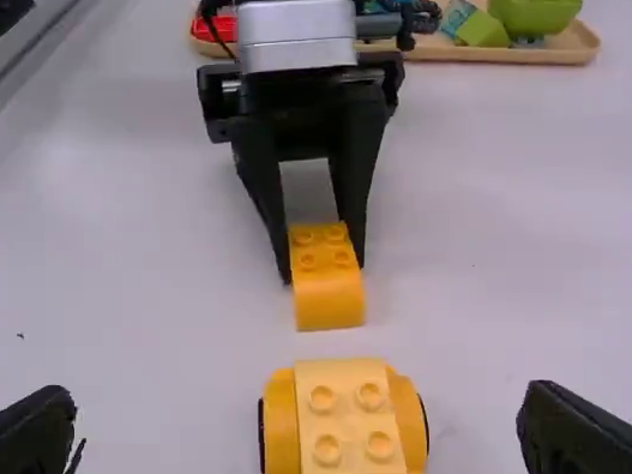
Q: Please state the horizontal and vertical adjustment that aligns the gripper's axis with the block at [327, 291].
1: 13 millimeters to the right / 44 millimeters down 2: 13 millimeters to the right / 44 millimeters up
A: 1
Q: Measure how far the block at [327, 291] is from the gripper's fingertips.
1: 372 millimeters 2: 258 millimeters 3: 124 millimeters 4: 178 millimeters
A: 3
